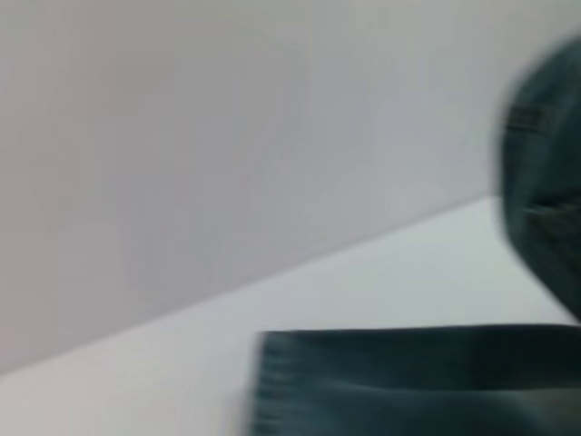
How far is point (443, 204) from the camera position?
0.663 meters

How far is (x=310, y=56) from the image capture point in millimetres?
504

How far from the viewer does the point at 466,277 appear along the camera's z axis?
0.460 m

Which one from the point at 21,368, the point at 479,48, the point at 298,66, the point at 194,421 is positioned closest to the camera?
the point at 194,421

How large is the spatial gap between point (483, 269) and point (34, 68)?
37.6cm

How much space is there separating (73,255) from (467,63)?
1.628 ft

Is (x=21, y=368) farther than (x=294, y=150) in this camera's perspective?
No

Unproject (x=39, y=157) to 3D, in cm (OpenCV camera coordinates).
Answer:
(-16.1, -4.1, 36.8)

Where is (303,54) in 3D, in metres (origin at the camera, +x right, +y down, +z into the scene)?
(0.017, -0.149, 0.499)

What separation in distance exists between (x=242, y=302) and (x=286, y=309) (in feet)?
0.150

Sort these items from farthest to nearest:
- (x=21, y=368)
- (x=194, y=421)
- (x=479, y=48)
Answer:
(x=479, y=48)
(x=21, y=368)
(x=194, y=421)

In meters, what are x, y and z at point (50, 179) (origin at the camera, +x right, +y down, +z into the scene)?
(-0.157, -0.027, 0.374)

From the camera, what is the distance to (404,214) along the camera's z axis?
0.619m

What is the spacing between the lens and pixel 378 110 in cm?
57.3

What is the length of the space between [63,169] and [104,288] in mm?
92

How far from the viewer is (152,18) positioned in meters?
0.400

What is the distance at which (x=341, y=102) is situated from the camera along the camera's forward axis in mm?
538

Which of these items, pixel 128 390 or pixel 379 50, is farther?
pixel 379 50

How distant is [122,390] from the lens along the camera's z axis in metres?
0.351

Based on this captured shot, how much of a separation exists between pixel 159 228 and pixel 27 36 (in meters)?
0.158

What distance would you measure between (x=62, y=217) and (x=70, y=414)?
0.429 ft

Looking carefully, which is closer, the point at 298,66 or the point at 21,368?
the point at 21,368

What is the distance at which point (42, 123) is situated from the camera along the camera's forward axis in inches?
14.36
